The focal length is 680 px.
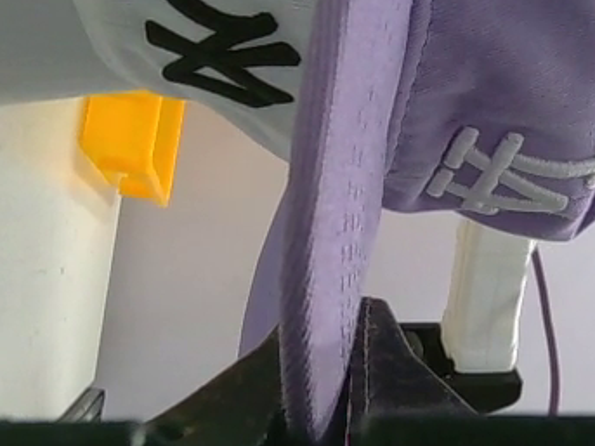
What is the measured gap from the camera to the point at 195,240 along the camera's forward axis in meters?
0.96

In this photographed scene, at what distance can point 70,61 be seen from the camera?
0.18 meters

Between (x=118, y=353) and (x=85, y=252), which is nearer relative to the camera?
(x=85, y=252)

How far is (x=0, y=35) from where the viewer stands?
15.8cm

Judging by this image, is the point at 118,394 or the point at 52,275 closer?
the point at 52,275

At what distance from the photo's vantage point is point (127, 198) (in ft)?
3.11

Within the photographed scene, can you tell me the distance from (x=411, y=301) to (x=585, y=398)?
1.057 feet

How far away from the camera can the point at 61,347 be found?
0.67 m

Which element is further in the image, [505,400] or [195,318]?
[195,318]

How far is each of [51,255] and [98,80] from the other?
420mm

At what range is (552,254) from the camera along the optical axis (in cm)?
100.8

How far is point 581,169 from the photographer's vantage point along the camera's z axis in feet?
0.49

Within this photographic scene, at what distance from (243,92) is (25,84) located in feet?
0.18

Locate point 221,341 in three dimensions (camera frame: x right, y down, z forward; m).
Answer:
(-0.105, 0.165, 0.968)

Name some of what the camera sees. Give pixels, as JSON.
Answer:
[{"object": "purple brim", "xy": [332, 245]}]

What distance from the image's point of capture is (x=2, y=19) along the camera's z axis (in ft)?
0.51

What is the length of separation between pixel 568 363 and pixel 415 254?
300 millimetres

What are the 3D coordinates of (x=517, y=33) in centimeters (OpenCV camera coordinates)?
(4.2, -3.6, 12.6)
